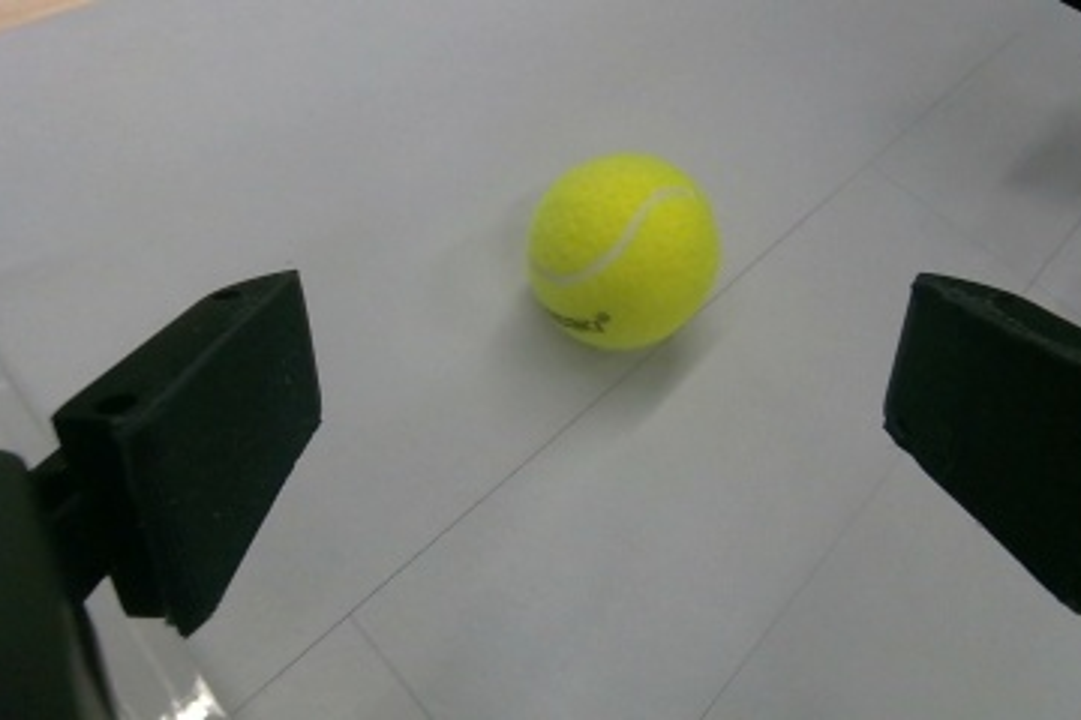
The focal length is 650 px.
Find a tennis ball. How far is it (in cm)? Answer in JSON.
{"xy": [626, 244], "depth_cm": 19.6}
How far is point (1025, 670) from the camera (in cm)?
21.1
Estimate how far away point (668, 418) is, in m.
0.235
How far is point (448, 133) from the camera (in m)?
0.288
